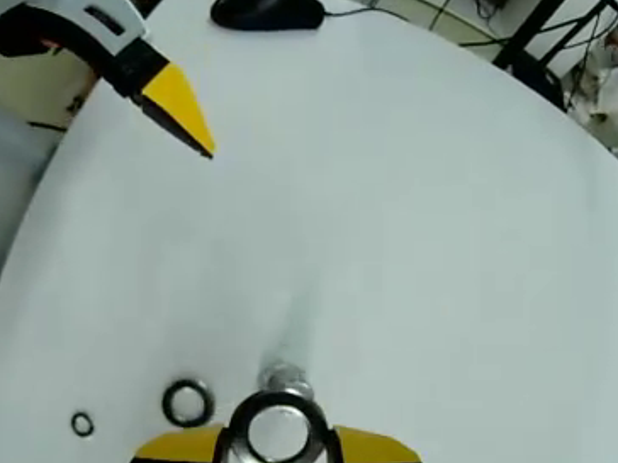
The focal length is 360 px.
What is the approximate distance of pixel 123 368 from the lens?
204 mm

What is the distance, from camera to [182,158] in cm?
25.8

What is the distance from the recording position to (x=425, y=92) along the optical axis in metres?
0.33

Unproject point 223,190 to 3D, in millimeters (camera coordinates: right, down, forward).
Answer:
(-62, -30, 256)

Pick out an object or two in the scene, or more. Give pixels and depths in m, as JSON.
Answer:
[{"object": "large washer", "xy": [272, 435], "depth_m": 0.210}]

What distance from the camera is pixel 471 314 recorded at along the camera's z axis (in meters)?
0.27

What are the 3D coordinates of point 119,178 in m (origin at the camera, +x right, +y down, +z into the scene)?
(-0.141, -0.043, 0.244)

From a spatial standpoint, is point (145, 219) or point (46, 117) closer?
point (145, 219)

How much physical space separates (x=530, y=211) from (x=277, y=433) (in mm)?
307

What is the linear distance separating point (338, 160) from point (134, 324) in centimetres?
19.5

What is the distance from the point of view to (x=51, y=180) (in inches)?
9.18

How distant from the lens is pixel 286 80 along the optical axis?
29.9 cm

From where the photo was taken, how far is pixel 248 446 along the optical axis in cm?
11.3

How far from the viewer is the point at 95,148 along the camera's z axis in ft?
0.82

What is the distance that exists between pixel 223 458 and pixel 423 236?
9.18 inches

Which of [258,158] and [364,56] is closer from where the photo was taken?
[258,158]

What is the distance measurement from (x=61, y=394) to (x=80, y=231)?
0.12m

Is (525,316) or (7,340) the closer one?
(7,340)
